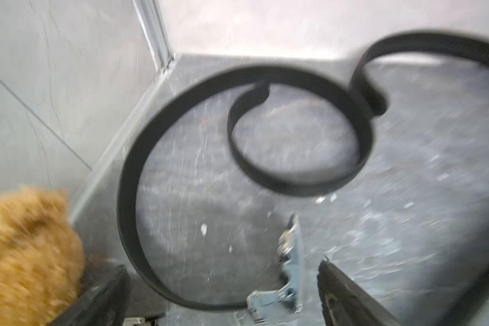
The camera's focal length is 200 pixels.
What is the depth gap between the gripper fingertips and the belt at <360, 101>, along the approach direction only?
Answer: 20.0 cm
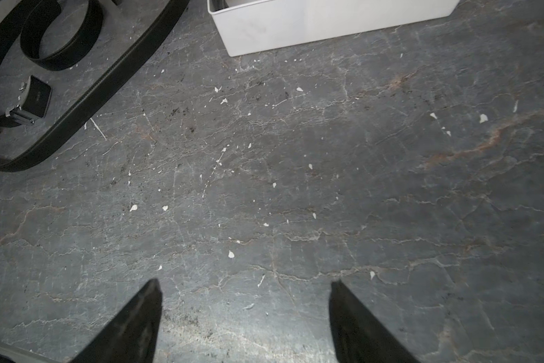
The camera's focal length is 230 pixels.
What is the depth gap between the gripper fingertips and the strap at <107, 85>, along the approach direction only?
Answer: 33.5 cm
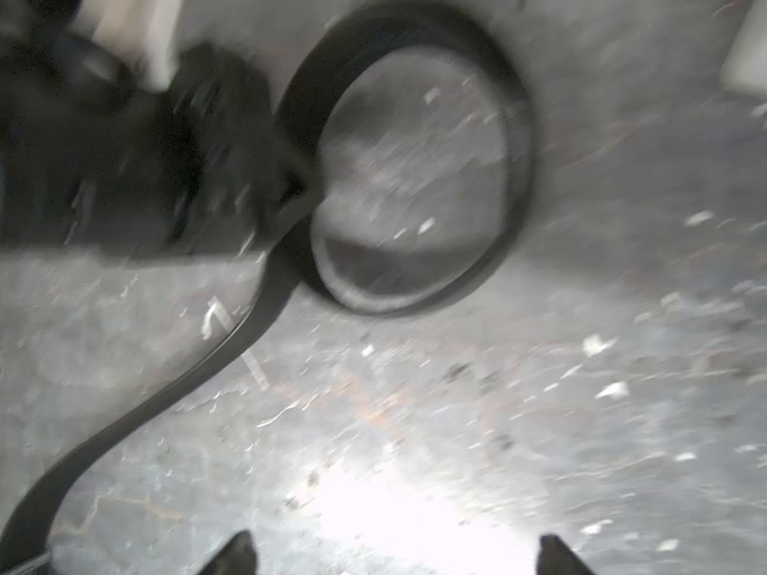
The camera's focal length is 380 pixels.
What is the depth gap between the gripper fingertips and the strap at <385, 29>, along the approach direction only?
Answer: 20.5 cm
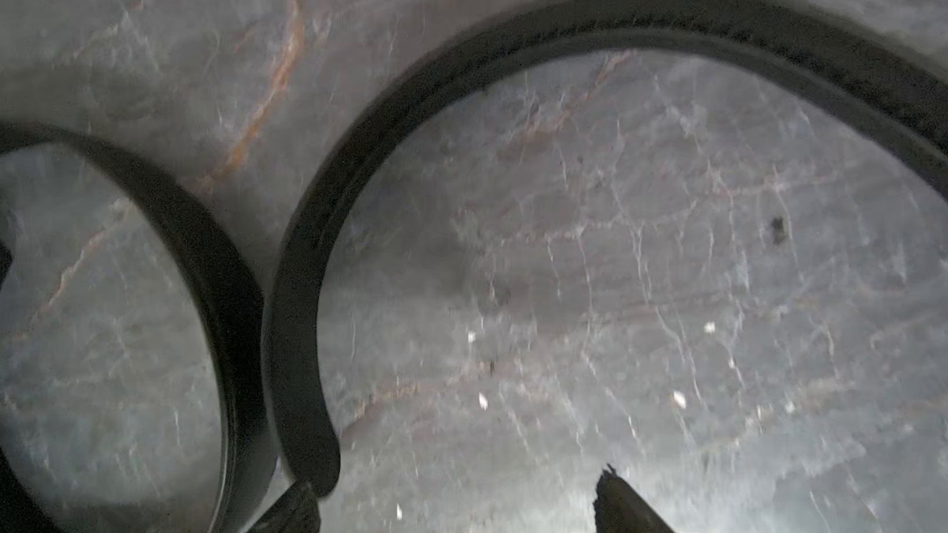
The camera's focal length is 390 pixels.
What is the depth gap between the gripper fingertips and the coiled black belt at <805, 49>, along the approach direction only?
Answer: 7.8 cm
